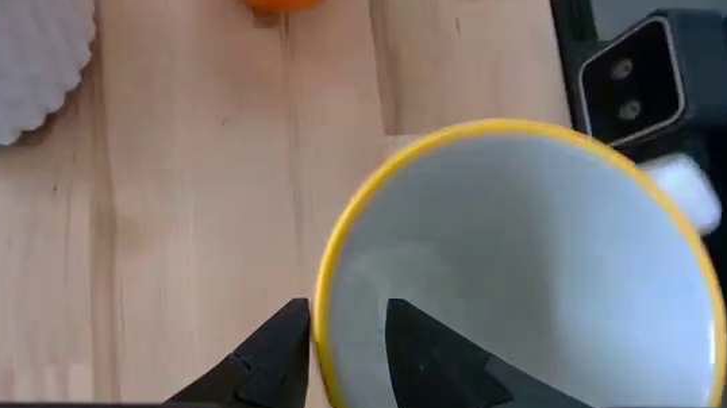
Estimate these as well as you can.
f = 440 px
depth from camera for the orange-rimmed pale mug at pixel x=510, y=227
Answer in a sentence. The orange-rimmed pale mug at pixel x=510, y=227 lies at roughly 120 mm from the camera.
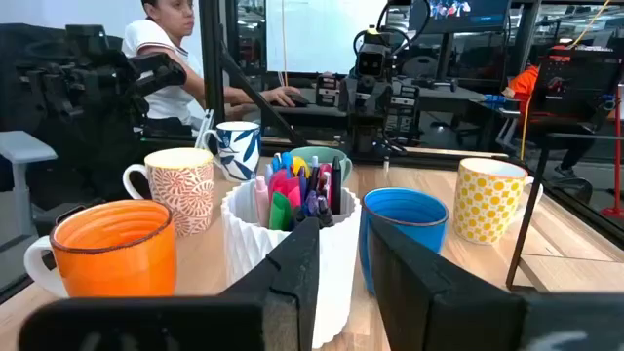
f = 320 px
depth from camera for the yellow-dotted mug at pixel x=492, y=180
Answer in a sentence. The yellow-dotted mug at pixel x=492, y=180 lies at roughly 403 mm from the camera.
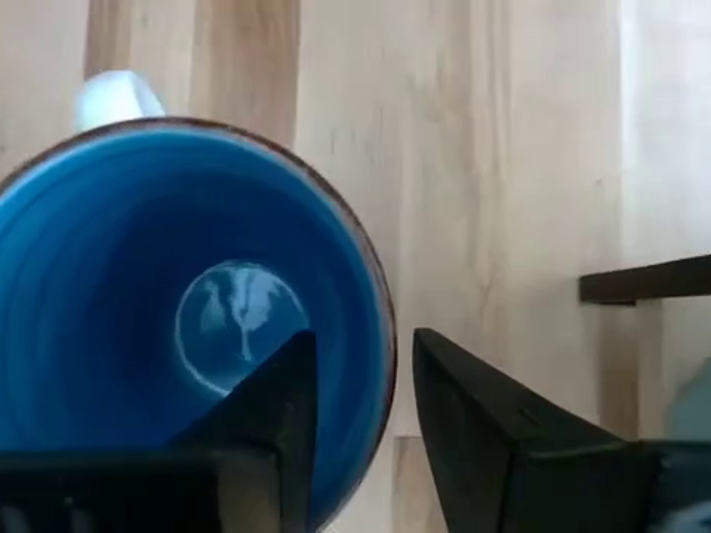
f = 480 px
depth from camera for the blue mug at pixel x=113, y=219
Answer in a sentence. The blue mug at pixel x=113, y=219 lies at roughly 112 mm from the camera.
